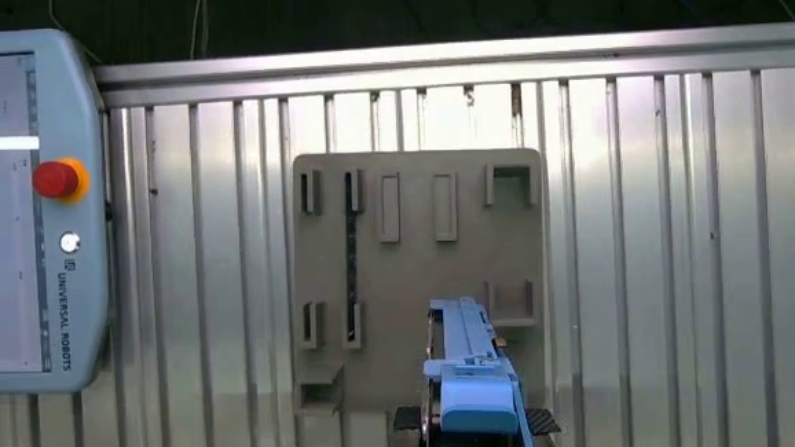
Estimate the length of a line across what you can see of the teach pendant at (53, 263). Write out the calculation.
Actual size: about 29.4 cm
Endpoints: (53, 30), (53, 392)
Apparent size = 392 - 30 = 362 px
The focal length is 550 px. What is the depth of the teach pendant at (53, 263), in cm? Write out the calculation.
Depth = focal length * actual size / apparent size = 550 * 29.4 / 362 = 44.7 cm
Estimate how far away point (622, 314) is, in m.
0.459
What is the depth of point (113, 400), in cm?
47.9
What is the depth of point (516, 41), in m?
0.462
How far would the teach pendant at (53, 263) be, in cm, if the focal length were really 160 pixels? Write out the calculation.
Depth = focal length * actual size / apparent size = 160 * 29.4 / 362 = 13.0 cm
